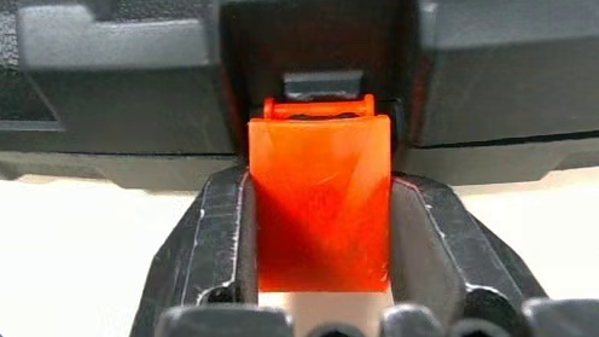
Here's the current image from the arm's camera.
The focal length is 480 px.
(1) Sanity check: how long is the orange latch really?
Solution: 0.037m
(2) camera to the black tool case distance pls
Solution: 0.075m
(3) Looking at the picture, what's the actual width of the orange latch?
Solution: 0.025m
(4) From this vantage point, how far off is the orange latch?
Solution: 0.088m
